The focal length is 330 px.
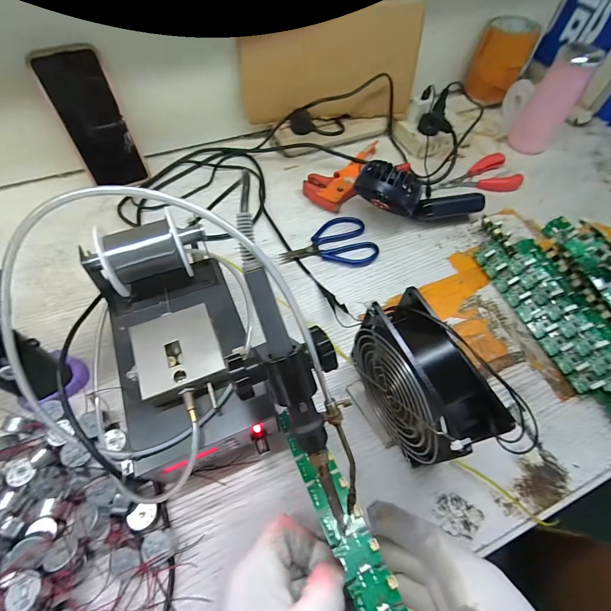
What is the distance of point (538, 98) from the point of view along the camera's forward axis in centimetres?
51.2

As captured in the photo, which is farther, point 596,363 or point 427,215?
point 427,215

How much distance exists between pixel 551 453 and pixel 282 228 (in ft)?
1.281

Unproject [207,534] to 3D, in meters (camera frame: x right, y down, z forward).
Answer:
(-0.084, 0.195, 0.282)

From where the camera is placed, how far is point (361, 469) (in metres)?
0.317

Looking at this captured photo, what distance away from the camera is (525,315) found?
1.286ft

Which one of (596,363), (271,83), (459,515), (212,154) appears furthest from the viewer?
(271,83)

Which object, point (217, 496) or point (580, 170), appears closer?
point (217, 496)

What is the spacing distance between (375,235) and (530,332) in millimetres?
219

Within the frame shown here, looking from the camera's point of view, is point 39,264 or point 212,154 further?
point 212,154

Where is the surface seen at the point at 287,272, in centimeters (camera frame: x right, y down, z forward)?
(-2.4, -4.4, 42.8)

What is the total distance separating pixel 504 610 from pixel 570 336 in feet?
0.884

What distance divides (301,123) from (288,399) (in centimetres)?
46.2

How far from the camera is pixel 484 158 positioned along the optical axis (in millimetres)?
528

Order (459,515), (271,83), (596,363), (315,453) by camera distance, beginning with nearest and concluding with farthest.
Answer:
(315,453), (459,515), (596,363), (271,83)

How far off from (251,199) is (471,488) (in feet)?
1.430

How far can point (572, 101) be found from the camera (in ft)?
1.564

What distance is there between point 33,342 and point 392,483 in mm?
343

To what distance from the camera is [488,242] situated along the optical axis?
451mm

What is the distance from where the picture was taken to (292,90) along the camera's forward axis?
24.05 inches

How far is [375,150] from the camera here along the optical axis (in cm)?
55.0

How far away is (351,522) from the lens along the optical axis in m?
0.249

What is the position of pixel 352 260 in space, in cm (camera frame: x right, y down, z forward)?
(6.1, -5.9, 43.4)
